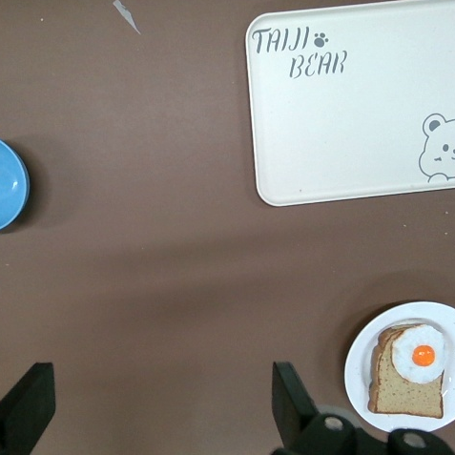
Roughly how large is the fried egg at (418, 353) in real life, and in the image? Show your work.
Physical span ≈ 9.1 cm
Opposite edges: (418, 325), (418, 382)
Span in the image = 382 - 325 = 57 px
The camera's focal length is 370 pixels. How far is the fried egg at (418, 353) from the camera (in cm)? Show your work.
Depth = focal length · physical span / span in the image = 370 · 9.1 / 57 = 59.1 cm
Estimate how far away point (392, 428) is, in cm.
59.2
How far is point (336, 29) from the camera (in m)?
0.516
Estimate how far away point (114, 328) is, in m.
0.581
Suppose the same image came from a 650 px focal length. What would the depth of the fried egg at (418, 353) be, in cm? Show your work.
Depth = focal length · physical span / span in the image = 650 · 9.1 / 57 = 103.8 cm
